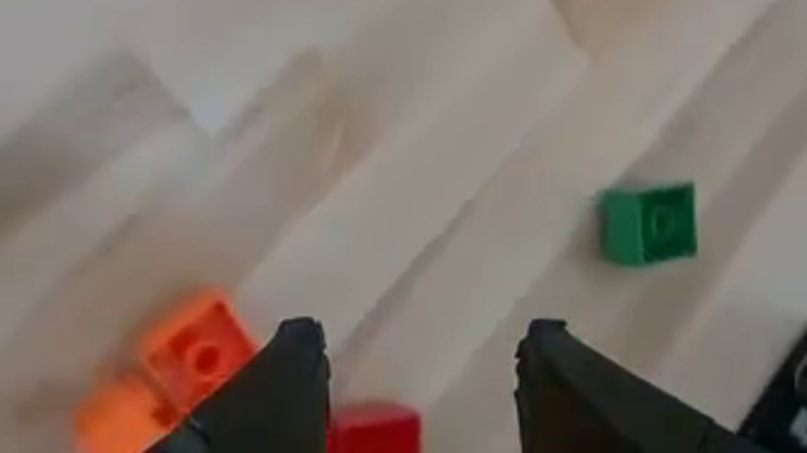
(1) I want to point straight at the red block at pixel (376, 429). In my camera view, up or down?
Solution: Down.
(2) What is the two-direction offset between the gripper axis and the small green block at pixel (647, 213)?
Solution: Right by 11.0 centimetres and down by 5.4 centimetres.
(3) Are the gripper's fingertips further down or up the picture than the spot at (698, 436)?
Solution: Up.
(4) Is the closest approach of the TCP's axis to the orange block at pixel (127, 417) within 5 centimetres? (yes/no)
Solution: No.
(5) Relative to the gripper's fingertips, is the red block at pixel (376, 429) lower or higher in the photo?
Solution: Lower.
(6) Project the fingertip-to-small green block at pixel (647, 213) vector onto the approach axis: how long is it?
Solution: 20.9 centimetres.
